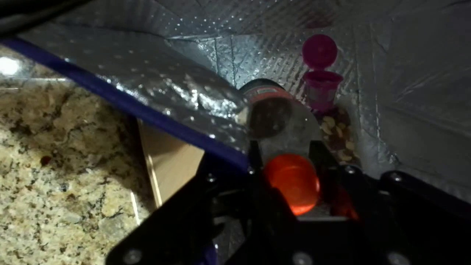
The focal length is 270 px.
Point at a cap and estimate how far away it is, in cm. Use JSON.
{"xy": [288, 170], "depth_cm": 13.6}
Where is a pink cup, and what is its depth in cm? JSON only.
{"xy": [322, 81], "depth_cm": 39.3}
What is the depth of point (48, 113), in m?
0.228
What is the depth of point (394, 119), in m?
0.409
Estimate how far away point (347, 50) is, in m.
0.409
